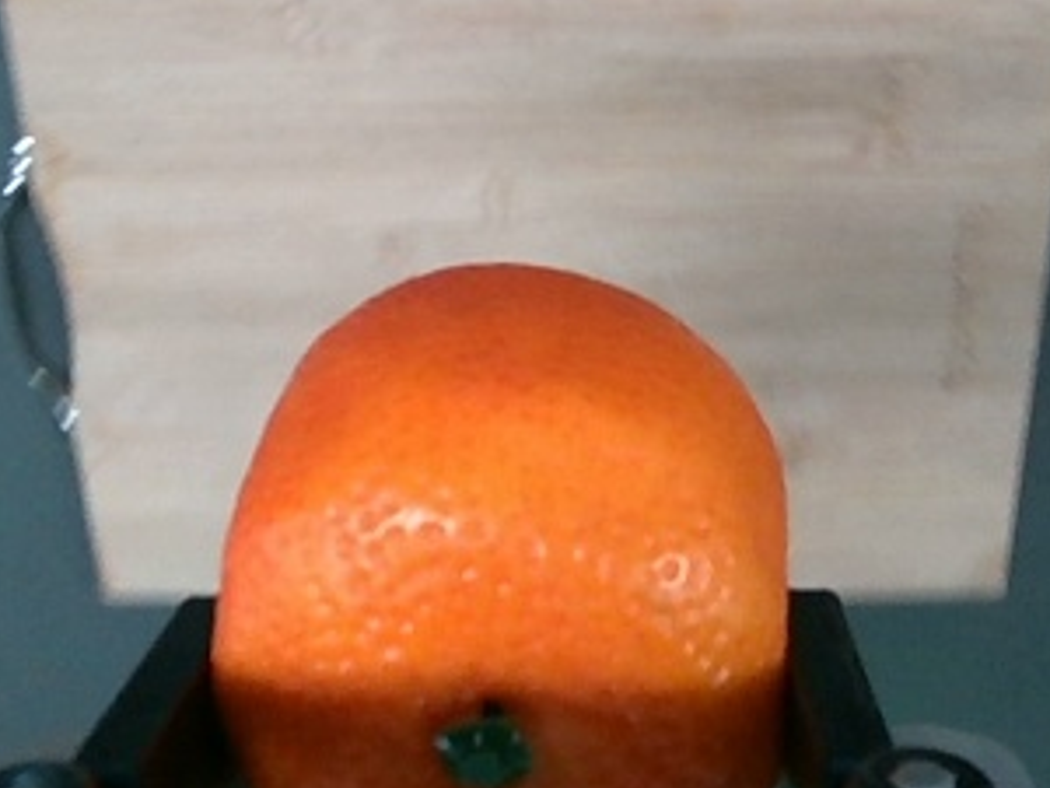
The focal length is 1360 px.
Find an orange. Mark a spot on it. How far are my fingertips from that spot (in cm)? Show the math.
Where the fingertips would meet: at (513, 713), depth ≈ 16.4 cm
Orange: at (505, 562), depth ≈ 12.7 cm
Ahead = object depth − fingertip depth = 12.7 − 16.4 = -3.7 cm
Right of the fingertips ≈ 0.2 cm
Down from the fingertips ≈ -2.8 cm
Distance = √(ahead² + right² + down²) = √((-3.7)² + 0.2² + (-2.8)²) = 4.6 cm
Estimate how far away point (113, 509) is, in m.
0.483
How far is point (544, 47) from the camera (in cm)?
42.0
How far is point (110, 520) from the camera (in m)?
0.485
